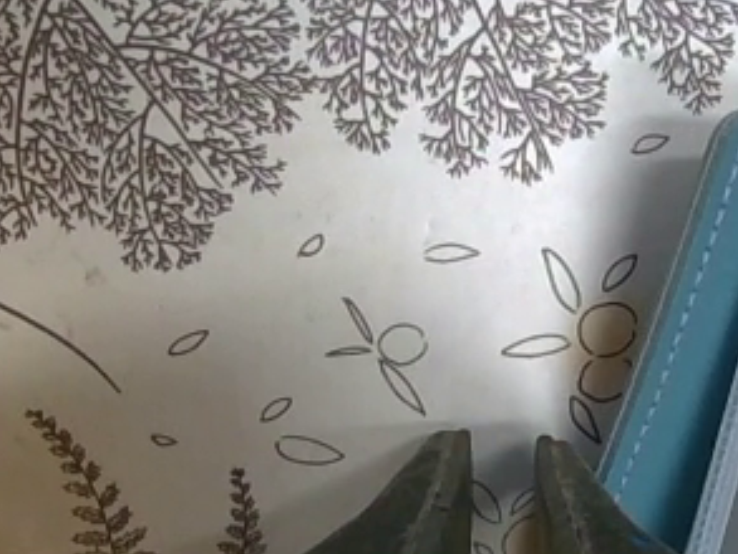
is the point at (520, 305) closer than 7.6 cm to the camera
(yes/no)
No

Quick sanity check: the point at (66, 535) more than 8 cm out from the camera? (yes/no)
Yes

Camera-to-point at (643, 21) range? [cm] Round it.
Roughly 14 cm

